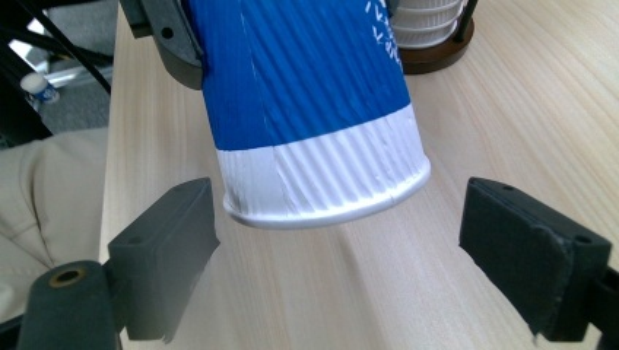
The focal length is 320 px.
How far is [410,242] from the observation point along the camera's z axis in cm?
18.7

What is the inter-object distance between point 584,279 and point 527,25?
0.977ft

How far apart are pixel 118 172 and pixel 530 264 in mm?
246

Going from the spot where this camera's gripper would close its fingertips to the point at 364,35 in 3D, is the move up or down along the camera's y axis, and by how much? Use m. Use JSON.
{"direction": "up", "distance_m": 0.042}

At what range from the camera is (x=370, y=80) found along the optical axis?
0.264ft

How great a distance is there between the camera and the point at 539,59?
0.251 m

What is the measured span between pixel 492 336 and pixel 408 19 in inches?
8.08

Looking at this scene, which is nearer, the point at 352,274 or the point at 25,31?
the point at 352,274

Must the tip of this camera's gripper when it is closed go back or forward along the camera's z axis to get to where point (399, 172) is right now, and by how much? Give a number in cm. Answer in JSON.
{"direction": "back", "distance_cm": 2.9}

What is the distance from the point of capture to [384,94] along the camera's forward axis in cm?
8.2

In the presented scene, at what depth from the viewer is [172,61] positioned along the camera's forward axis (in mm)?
89

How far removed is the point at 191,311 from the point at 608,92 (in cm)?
31.9

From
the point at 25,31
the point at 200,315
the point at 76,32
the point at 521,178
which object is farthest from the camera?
the point at 76,32

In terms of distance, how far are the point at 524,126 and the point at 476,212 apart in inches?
7.26

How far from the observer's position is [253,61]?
3.11 inches

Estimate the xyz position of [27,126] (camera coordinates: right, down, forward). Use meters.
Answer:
(-0.405, -0.070, 0.453)

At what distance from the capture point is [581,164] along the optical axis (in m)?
0.204

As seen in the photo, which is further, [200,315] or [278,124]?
[200,315]

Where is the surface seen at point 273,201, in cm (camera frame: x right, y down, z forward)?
(-0.9, 0.7, 8.4)

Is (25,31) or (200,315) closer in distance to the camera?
(200,315)

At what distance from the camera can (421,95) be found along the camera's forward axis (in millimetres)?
241

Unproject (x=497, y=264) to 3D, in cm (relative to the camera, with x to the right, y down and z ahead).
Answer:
(4.3, 2.1, 7.2)

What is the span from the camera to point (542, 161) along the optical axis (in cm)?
20.7

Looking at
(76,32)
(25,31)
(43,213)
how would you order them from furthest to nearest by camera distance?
(76,32) > (25,31) > (43,213)

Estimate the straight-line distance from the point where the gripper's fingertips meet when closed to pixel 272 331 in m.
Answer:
0.101

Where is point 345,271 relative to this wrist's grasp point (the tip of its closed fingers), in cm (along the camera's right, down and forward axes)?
(1.2, 4.9, 7.0)
